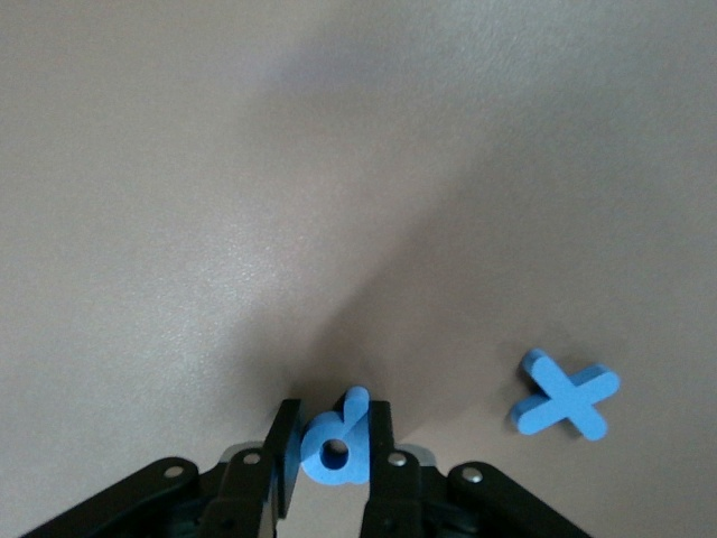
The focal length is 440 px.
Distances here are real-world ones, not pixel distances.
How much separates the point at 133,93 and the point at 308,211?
6.8 cm

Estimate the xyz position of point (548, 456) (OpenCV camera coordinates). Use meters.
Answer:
(0.070, 0.069, 0.162)

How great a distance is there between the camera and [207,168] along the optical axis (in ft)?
0.47

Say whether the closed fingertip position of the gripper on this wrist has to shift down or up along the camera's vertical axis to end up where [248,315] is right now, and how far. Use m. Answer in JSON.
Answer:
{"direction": "up", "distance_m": 0.048}

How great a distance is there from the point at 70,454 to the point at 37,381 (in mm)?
30

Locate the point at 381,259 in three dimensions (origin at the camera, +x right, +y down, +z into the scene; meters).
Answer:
(0.007, -0.005, 0.149)

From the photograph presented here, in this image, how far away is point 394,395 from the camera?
158 millimetres

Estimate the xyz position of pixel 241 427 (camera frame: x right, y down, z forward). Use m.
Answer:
(-0.044, 0.057, 0.159)

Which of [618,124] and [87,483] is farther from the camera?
[87,483]

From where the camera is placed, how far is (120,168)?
14.4 cm

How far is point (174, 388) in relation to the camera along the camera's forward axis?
0.16 meters

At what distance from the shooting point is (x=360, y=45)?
0.14 m

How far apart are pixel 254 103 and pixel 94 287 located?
0.277ft

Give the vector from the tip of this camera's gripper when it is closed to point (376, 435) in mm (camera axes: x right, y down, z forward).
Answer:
(15, -13, -31)

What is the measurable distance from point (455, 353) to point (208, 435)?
9.5 cm

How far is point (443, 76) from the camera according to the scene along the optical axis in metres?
0.14

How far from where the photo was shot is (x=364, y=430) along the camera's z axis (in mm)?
151

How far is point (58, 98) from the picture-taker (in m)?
0.14

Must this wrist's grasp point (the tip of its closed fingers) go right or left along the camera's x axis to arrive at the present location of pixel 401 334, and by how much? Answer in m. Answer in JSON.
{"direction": "right", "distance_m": 0.024}

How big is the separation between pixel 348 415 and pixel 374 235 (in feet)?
0.21

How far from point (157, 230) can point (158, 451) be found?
0.08 metres

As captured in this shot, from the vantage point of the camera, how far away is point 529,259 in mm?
150

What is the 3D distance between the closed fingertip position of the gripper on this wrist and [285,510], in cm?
3.9
